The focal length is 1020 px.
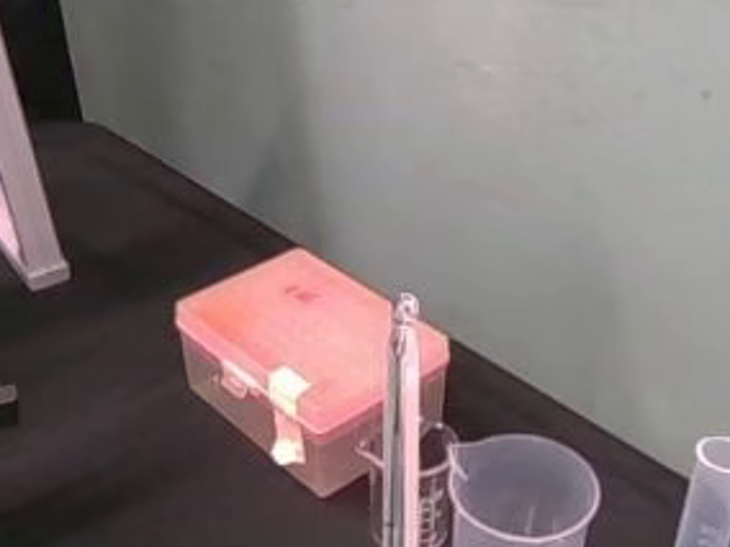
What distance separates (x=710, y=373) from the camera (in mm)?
794

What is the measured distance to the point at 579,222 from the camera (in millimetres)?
839

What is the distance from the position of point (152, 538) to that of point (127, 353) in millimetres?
143

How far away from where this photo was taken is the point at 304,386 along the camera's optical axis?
462mm

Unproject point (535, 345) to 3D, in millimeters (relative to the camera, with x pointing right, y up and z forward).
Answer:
(158, -67, 946)

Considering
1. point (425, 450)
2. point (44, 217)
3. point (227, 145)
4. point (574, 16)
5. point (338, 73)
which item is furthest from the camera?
point (227, 145)

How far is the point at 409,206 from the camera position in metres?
1.010

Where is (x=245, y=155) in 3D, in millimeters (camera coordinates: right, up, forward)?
(-145, 143, 1224)

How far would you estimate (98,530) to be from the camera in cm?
45.6

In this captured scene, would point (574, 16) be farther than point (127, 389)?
Yes

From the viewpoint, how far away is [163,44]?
50.05 inches

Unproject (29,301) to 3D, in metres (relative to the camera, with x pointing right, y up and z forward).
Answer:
(-0.206, -0.017, 0.615)

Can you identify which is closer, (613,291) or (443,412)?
(443,412)

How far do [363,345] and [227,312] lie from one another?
0.075 m

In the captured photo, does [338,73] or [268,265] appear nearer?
[268,265]

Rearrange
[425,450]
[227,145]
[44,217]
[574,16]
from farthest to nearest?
[227,145] > [574,16] > [44,217] > [425,450]

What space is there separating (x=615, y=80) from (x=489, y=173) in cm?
17.5

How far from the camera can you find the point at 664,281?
0.794 m

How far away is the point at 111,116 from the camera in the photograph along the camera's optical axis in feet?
4.870

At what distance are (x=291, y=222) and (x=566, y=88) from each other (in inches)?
18.93

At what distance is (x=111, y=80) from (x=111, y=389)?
3.217ft

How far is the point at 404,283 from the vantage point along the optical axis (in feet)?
3.515

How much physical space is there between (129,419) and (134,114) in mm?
972
